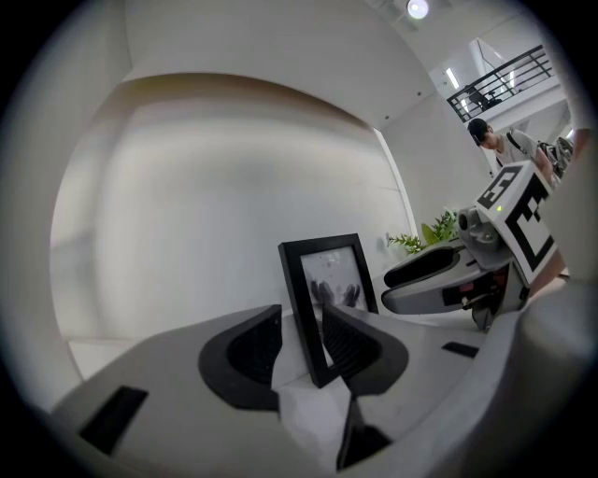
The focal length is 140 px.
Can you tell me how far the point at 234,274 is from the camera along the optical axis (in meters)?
0.176

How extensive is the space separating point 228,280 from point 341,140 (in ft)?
1.317

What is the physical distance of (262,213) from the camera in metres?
0.207

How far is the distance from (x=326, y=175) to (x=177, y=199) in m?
0.264

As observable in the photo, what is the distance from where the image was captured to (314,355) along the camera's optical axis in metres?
0.113

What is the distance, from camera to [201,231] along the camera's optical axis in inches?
6.61

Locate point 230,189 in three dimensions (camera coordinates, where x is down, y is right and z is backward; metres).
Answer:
(-0.073, -0.105, -0.194)

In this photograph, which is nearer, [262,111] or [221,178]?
[221,178]

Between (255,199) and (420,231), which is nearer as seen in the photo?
(255,199)

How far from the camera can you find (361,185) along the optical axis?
311 millimetres

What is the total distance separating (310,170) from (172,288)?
29.6 cm

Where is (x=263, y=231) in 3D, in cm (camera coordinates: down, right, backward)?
(-0.9, -5.4, -20.2)

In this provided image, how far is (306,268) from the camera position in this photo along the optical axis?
0.138 metres

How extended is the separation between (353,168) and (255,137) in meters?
0.232

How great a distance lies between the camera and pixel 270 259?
0.199 meters

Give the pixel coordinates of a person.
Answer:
(500,146)

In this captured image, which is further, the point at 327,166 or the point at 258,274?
the point at 327,166

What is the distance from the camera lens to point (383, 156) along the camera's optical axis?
1.284 feet
